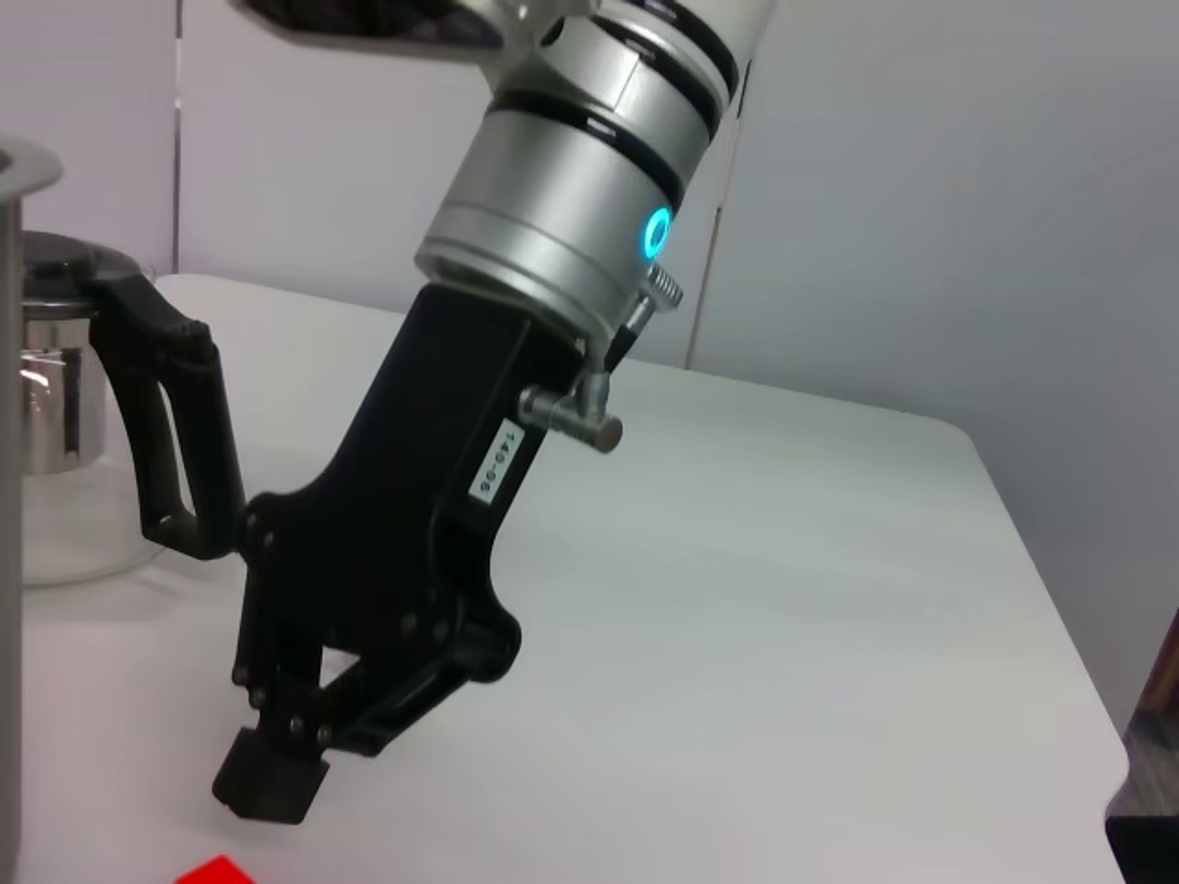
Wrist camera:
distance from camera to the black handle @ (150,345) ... 404 mm
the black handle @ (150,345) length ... 109 mm
